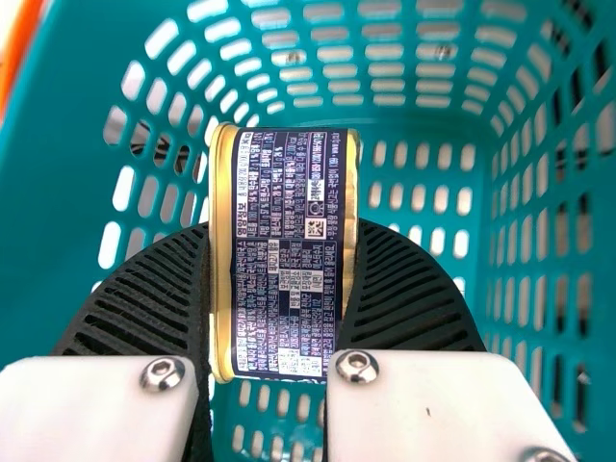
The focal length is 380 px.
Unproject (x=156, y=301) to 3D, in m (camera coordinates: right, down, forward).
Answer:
(-0.038, 0.019, 0.094)

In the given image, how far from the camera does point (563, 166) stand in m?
0.179

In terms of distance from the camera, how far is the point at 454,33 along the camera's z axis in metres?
0.218

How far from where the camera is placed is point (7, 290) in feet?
0.537

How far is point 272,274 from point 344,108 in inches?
8.88

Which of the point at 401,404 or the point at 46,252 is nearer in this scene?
the point at 401,404

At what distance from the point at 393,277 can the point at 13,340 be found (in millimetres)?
174

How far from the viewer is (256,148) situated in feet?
0.395

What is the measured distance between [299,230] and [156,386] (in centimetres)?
6.4

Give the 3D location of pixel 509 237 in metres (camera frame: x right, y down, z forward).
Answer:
(0.129, 0.008, 0.240)

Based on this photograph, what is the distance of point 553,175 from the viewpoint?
0.188 m

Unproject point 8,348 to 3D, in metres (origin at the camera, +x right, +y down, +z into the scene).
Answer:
(-0.135, 0.056, 0.167)

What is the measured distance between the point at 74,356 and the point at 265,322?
0.059 meters

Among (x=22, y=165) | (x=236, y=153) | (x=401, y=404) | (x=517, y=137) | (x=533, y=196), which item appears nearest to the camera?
(x=401, y=404)

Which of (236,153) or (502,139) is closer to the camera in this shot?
(236,153)

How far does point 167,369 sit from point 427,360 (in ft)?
0.157

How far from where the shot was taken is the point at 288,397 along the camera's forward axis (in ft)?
1.012

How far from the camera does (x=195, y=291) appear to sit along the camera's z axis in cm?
9.8

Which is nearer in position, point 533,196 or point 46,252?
point 46,252

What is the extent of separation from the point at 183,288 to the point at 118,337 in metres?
0.020

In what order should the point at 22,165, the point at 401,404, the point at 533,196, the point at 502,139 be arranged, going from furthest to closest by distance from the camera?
the point at 502,139
the point at 533,196
the point at 22,165
the point at 401,404

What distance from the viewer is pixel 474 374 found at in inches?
2.62

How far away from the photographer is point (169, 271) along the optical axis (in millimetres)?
106
